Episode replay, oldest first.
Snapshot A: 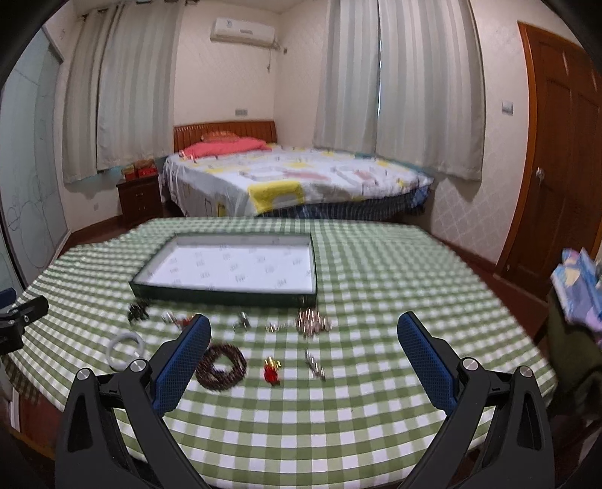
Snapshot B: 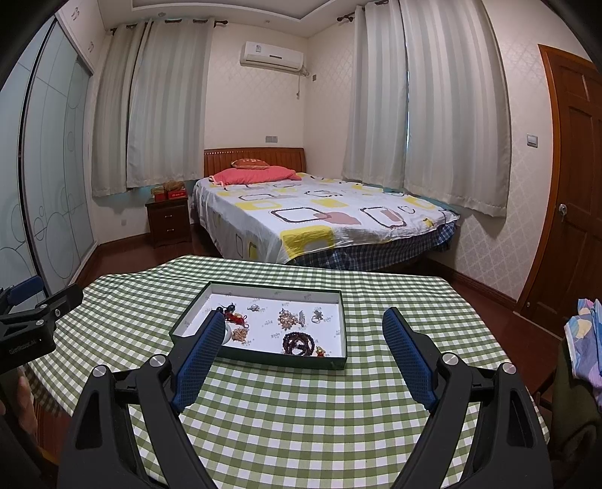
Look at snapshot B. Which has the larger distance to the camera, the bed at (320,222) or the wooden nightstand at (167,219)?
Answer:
I think the wooden nightstand.
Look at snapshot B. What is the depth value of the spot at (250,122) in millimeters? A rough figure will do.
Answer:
Close to 2526 mm.
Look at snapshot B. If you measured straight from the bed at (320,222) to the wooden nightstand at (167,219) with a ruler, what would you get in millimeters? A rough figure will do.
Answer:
Estimated: 1841 mm.
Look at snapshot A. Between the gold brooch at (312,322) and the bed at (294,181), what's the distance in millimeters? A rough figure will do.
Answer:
Around 647 mm.
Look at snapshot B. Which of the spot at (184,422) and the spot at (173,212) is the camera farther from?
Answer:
It would be the spot at (173,212).
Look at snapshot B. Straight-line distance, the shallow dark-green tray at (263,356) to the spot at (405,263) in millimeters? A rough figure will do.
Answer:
Somewhere around 1147 mm.
